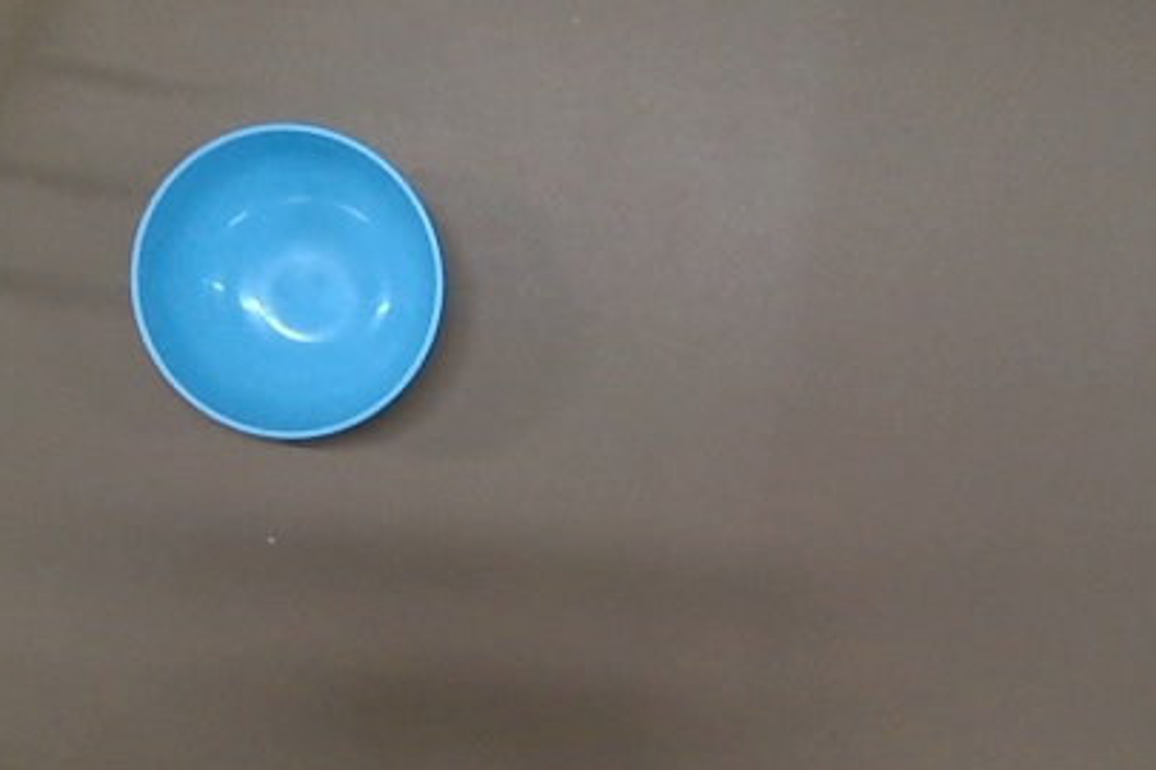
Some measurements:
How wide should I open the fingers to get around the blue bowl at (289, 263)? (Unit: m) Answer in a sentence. Width-wise, the blue bowl at (289, 263) comes in at 0.132 m.
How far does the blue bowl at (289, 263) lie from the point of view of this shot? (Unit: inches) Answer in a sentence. The estimated depth of the blue bowl at (289, 263) from the camera is 20.0 in.
